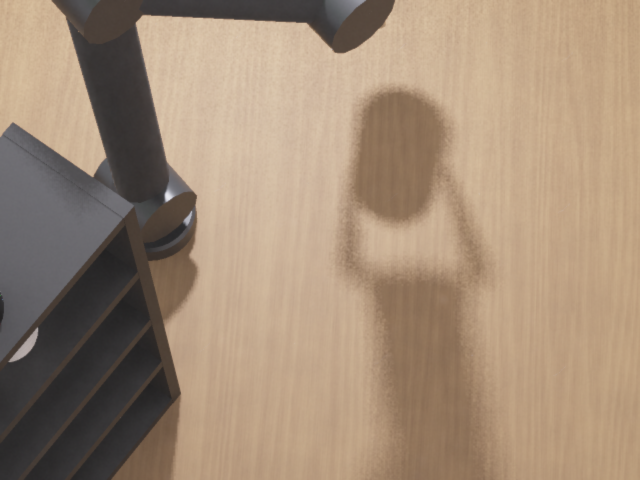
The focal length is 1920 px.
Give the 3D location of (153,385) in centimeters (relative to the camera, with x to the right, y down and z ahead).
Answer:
(-20.4, 17.8, 235.8)

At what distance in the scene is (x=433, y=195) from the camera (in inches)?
97.44

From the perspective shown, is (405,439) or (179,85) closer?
(405,439)

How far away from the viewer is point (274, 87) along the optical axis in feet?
8.336

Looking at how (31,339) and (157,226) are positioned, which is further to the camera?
(157,226)

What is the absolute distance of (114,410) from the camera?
2.206 m

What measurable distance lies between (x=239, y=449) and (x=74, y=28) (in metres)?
0.627

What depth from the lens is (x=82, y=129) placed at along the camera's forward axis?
2.520 metres

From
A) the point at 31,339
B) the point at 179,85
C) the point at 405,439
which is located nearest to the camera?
the point at 31,339

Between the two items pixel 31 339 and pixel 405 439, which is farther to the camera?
pixel 405 439

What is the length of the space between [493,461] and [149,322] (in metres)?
0.490

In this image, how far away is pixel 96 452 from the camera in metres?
2.328

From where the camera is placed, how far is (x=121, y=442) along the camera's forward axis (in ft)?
7.654

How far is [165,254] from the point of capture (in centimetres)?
243.1

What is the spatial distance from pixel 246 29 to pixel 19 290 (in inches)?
33.08

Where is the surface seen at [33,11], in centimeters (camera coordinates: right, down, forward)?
(-38.6, -30.8, 259.2)

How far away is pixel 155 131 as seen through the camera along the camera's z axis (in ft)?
7.248

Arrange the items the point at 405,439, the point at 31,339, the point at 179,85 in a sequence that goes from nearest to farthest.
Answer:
the point at 31,339 → the point at 405,439 → the point at 179,85

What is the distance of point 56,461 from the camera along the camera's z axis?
218.3 cm

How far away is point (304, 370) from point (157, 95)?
432 millimetres

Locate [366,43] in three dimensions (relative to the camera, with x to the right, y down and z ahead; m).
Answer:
(0.062, -0.262, 2.565)

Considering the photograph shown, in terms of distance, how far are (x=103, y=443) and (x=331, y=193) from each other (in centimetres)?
43.8

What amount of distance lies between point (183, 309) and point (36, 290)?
601mm
